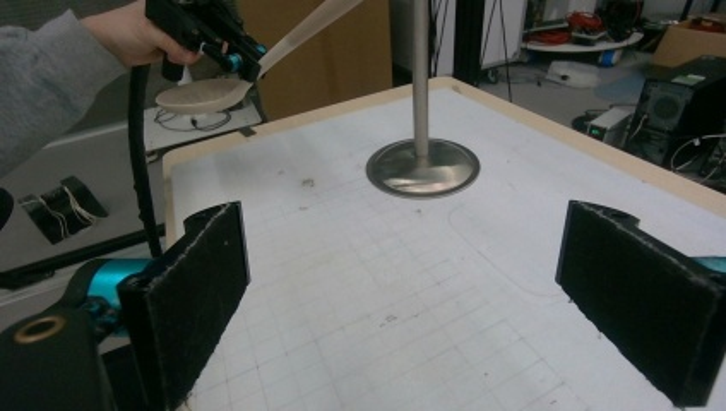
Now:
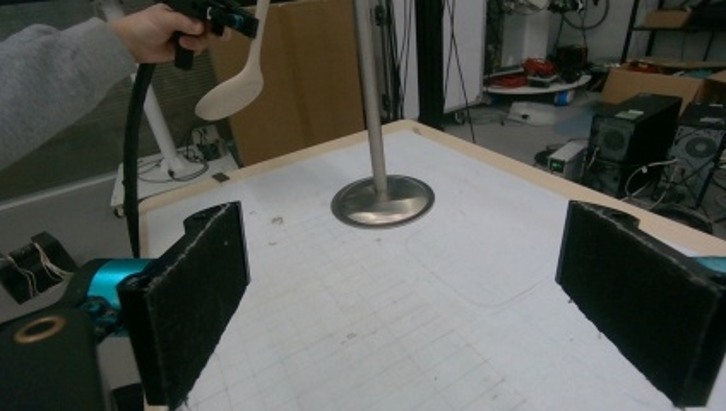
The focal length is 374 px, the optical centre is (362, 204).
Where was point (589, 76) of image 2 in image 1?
[642, 34]
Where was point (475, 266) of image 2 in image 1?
[527, 248]
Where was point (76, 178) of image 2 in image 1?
[101, 123]
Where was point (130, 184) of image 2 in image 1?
moved
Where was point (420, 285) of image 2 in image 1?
[466, 265]
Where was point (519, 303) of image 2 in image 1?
hidden
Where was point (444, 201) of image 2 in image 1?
[491, 171]
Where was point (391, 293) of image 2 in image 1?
[434, 273]
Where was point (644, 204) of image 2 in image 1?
[694, 179]
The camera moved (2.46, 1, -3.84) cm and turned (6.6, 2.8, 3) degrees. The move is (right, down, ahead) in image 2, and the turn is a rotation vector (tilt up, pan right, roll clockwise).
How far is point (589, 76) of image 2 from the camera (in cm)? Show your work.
Same point in image 1: (642, 34)
Lens distortion: small
With the camera's turn undone = (642, 34) rotated by (-6.6, -2.8, -3) degrees = (596, 76)
Disparity in x = 596 − 589 = 7 px, too small to triangulate
Estimated depth ≈ 317.4 cm
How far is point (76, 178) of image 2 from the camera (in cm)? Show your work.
Same point in image 1: (101, 123)
Lens distortion: small
With the camera's turn undone = (101, 123) rotated by (-6.6, -2.8, -3) degrees = (75, 179)
Disparity in x = 75 − 76 = -1 px, too small to triangulate
Estimated depth ≈ 262.0 cm
